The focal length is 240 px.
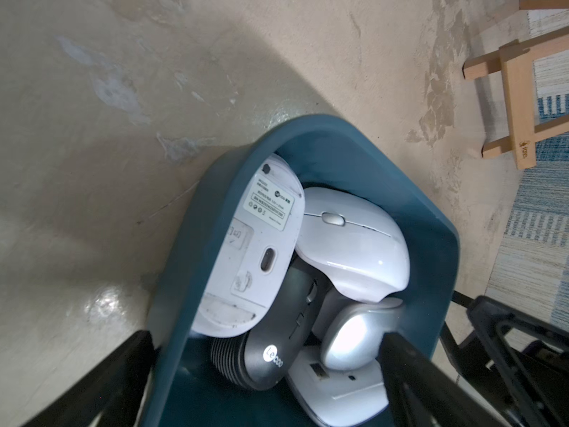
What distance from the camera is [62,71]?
86 mm

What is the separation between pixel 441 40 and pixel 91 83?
1.049ft

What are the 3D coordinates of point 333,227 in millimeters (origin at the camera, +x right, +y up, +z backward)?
(28, -7, -142)

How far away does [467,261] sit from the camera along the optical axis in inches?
18.51

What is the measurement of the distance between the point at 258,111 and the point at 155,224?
3.26 inches

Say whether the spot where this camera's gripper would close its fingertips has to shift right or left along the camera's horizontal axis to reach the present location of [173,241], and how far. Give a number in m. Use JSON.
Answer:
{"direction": "left", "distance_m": 0.054}

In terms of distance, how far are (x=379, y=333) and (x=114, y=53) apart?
0.709 feet

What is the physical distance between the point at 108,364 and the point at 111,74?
10.4 centimetres

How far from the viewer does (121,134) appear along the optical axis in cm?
10.2

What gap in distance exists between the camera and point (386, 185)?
0.145 meters

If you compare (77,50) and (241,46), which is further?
(241,46)

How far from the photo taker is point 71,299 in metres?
0.102

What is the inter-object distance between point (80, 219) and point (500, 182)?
0.666m

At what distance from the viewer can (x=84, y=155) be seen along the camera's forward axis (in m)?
0.095

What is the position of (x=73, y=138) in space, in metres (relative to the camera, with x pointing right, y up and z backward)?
(-0.087, 0.029, -0.092)

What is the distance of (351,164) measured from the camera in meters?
0.131

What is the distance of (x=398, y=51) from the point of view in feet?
0.707

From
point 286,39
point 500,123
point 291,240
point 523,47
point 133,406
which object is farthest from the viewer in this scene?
point 500,123

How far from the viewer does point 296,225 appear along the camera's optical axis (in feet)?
0.405

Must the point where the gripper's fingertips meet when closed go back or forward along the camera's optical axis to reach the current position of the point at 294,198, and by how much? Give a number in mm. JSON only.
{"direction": "forward", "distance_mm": 25}

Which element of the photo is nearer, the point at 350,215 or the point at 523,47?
the point at 350,215

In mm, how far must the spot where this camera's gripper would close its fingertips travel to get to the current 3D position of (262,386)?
62

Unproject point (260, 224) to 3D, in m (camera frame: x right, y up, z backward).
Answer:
(-0.011, -0.004, -0.109)

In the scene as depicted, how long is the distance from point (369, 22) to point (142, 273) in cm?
22.7

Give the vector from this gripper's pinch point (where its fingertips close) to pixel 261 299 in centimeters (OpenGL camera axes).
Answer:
(-0.5, 1.0, -1.9)

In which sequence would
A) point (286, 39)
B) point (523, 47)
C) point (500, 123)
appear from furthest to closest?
point (500, 123) → point (523, 47) → point (286, 39)

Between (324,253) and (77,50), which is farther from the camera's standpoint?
(324,253)
